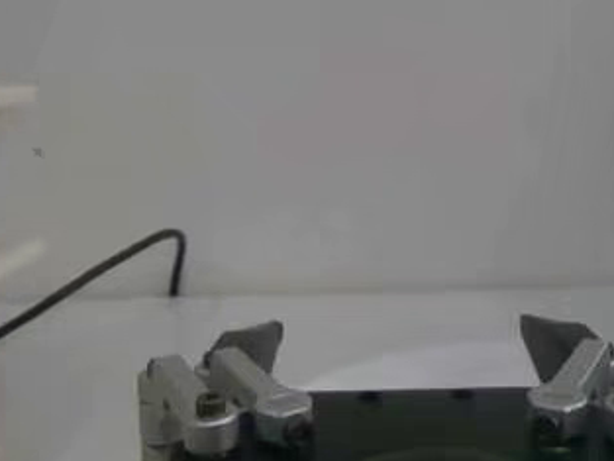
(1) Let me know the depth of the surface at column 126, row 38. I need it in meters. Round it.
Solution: The camera is 0.54 meters from the surface at column 126, row 38.
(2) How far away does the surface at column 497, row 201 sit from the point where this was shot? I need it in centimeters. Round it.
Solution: The surface at column 497, row 201 sits about 54 centimeters away.
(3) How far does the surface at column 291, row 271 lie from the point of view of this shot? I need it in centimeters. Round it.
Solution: Estimated at 58 centimeters.
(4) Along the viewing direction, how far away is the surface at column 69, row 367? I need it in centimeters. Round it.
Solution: Roughly 47 centimeters from the viewpoint.
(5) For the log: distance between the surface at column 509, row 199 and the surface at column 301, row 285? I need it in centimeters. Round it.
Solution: Best guess: 20 centimeters.
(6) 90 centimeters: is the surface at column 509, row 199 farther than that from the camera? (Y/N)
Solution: N.
